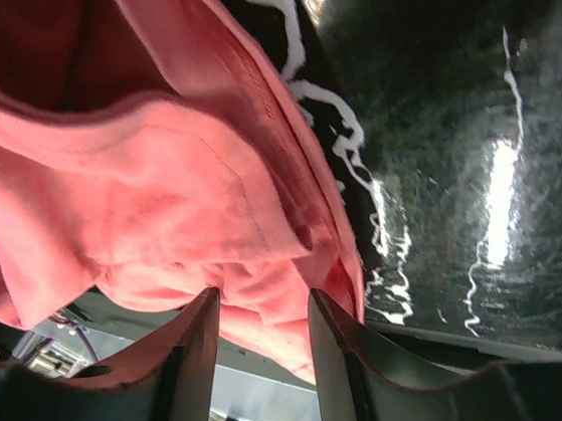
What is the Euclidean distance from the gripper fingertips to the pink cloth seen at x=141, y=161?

It measures 65 mm.

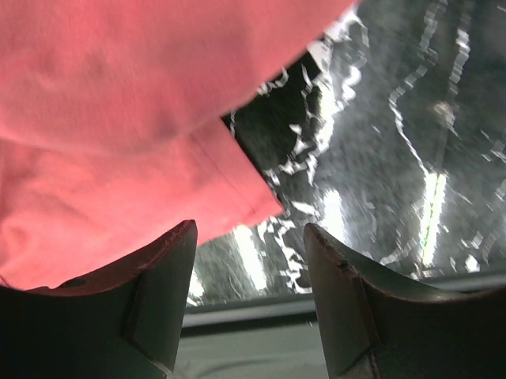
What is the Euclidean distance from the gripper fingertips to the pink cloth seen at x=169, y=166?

It measures 51 mm.

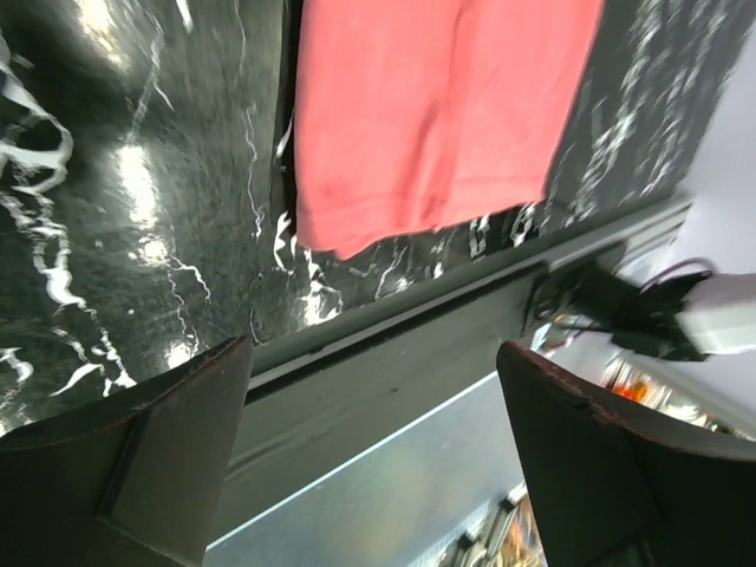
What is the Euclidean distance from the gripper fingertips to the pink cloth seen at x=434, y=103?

It measures 175 mm.

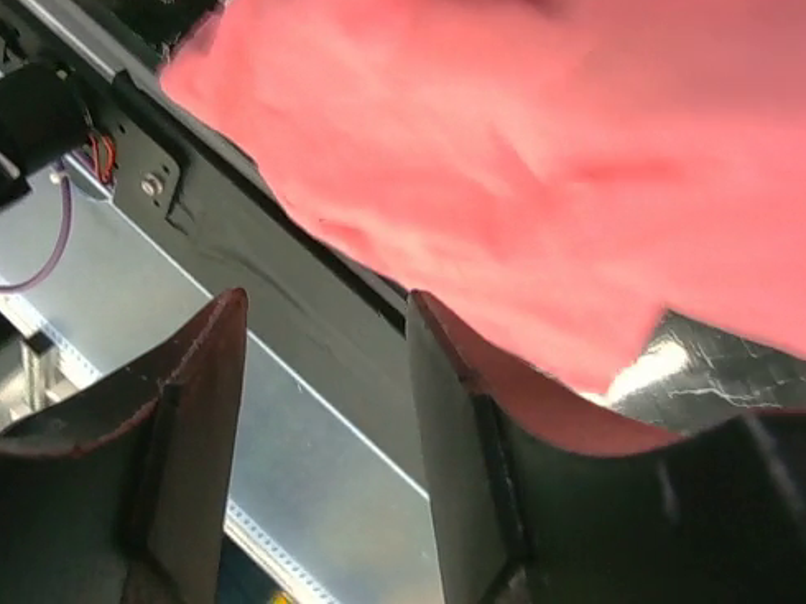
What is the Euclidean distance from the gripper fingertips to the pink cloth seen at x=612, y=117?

It measures 114 mm.

